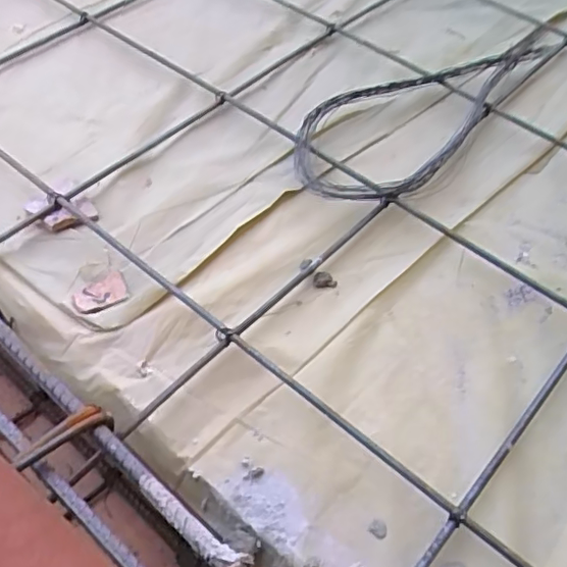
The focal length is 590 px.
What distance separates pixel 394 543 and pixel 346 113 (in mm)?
449

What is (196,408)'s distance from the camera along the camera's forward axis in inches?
18.77

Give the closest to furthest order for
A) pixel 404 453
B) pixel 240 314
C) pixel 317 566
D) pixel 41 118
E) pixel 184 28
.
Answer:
pixel 317 566 < pixel 404 453 < pixel 240 314 < pixel 41 118 < pixel 184 28

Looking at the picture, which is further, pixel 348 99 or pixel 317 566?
pixel 348 99

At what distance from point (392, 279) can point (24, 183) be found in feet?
1.23

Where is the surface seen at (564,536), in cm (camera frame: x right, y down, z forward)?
(19.8, 17.8, 41.2)

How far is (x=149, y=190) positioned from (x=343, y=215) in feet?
0.66

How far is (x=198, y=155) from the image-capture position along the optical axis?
0.63 meters

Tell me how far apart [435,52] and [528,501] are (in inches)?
22.45

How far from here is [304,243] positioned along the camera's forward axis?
1.842ft

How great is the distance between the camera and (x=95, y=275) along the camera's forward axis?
1.779 ft

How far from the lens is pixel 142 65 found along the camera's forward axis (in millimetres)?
708

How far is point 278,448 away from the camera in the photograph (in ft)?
1.50

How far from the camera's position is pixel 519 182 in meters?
0.61

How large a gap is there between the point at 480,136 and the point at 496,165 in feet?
0.16

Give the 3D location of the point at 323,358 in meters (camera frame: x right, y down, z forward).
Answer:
(0.034, 0.063, 0.494)

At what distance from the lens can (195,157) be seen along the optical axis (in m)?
0.63

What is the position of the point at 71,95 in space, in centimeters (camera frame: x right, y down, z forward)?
(-24.9, -22.2, 69.1)

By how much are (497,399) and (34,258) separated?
0.43 metres

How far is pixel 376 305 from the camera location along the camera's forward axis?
0.52 m

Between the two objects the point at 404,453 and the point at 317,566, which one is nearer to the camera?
the point at 317,566

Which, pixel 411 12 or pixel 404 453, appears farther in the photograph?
pixel 411 12

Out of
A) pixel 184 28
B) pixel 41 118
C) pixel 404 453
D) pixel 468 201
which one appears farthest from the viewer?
pixel 184 28
